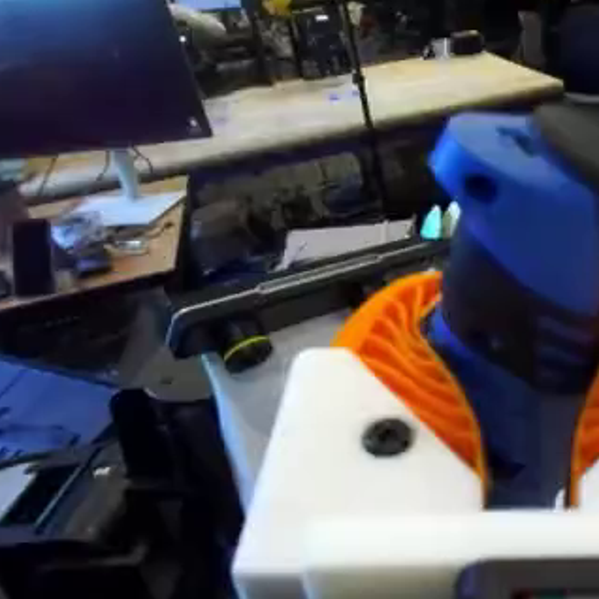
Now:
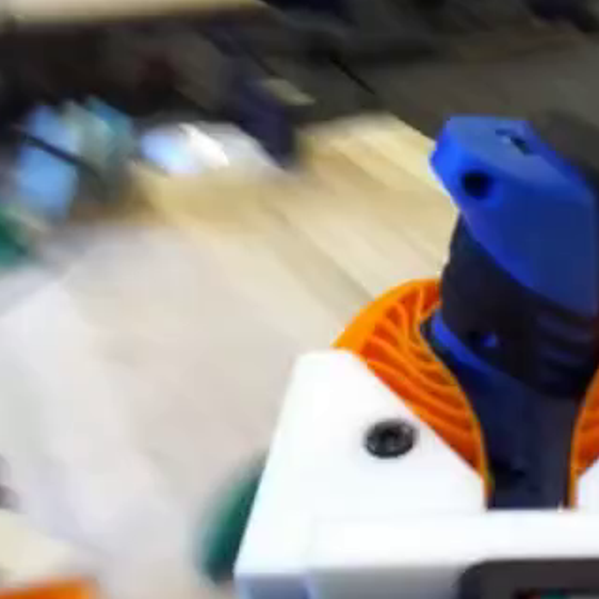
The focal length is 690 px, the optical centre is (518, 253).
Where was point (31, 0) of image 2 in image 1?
[390, 105]
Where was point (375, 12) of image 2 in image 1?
out of view
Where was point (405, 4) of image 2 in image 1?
out of view
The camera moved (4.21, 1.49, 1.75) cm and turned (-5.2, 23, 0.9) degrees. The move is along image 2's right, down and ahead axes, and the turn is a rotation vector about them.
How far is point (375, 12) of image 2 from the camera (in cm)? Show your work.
In image 1: out of view, so can't triangulate
Depth by eye ≈ 436.6 cm
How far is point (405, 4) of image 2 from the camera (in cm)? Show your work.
In image 1: out of view, so can't triangulate
Depth by eye ≈ 457.5 cm
